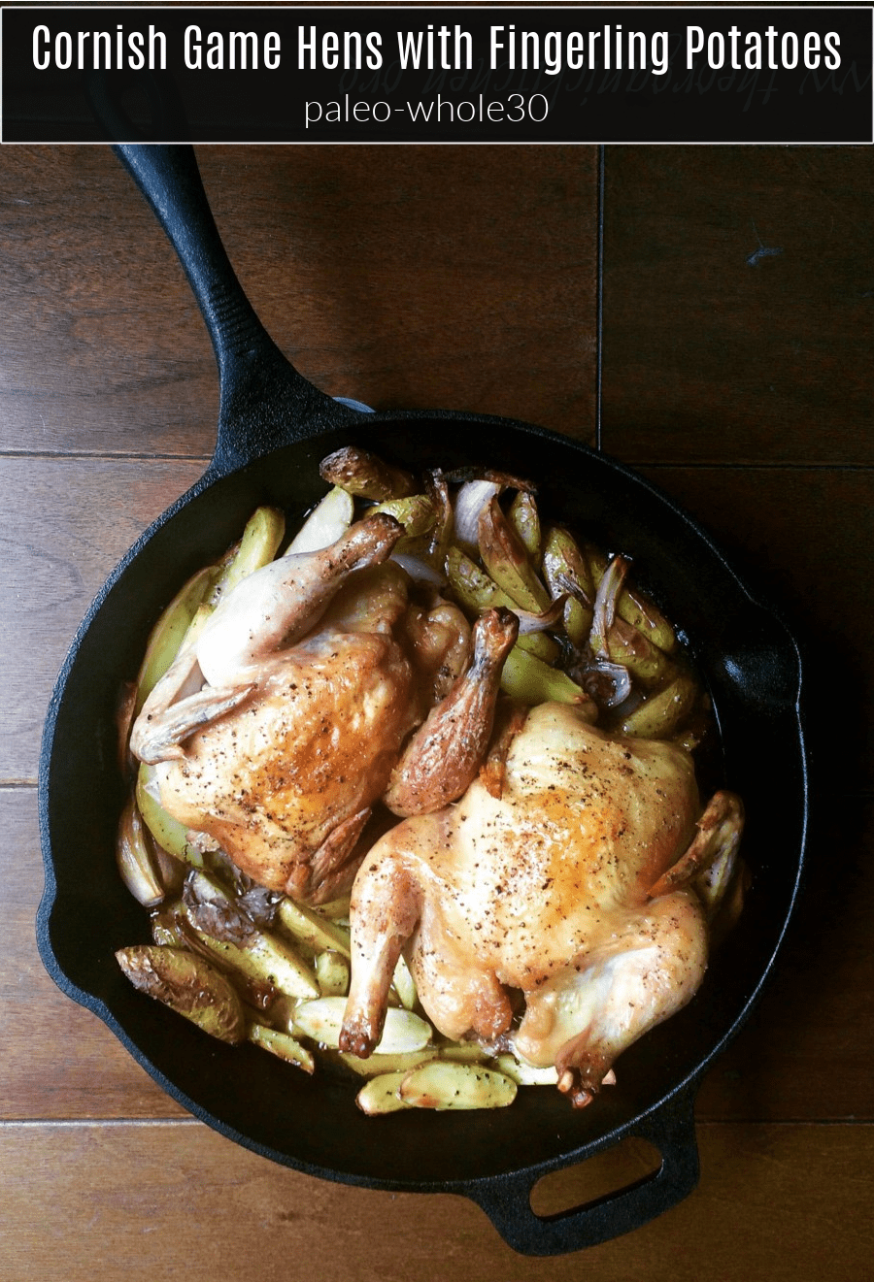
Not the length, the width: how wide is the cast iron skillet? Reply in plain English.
roughly 32.2 cm

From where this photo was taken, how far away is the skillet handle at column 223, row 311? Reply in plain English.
Its depth is about 49.5 cm.

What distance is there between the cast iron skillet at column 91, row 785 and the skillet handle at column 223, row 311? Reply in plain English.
That's roughly 19.4 cm.

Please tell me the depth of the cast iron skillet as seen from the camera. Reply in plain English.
Maybe 53.4 cm.

